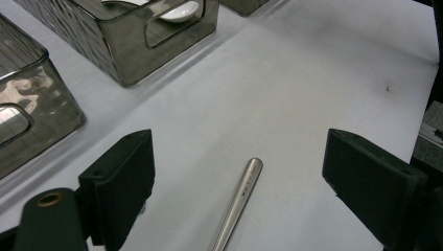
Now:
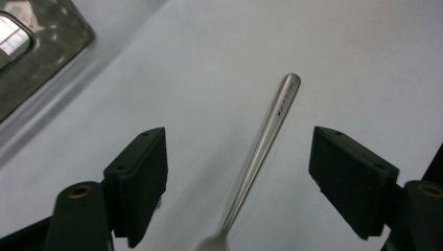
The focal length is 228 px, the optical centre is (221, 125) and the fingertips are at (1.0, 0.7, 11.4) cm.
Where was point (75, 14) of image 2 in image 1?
[73, 103]
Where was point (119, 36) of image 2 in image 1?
[107, 121]
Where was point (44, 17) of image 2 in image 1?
[47, 106]
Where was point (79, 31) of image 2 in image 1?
[74, 117]
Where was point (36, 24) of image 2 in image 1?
[37, 112]
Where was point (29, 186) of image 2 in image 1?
out of view
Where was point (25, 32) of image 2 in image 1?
[26, 118]
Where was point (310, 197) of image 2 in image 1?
out of view
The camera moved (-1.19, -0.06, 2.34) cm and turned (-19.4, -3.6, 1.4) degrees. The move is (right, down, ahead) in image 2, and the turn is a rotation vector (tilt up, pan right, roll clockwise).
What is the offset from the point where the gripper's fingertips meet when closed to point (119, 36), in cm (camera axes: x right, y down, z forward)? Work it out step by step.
Match in image 1: (107, 121)
Lens distortion: small
Corrected for the turn = (107, 121) rotated by (19.4, 3.6, -1.4) degrees = (117, 44)
Parallax in y = 44 − 36 = 8 px, too small to triangulate
Depth ≈ 18.3 cm
Right of the camera ≈ -8.3 cm
Down from the camera ≈ -7.3 cm
Offset = (right, down, depth) − fingertips = (-8.3, -7.3, 18.3) − (1.0, 0.7, 11.4) = (-9.3, -8.0, 6.9) cm
Between the fingers? no
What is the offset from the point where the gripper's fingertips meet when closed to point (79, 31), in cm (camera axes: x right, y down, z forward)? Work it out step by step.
Match in image 1: (74, 117)
Lens distortion: small, but there's too little parallax to triangulate reliably
Depth ≈ 16.4 cm
Right of the camera ≈ -10.3 cm
Down from the camera ≈ -6.9 cm
Offset = (right, down, depth) − fingertips = (-10.3, -6.9, 16.4) − (1.0, 0.7, 11.4) = (-11.3, -7.6, 5.0) cm
Between the fingers? no
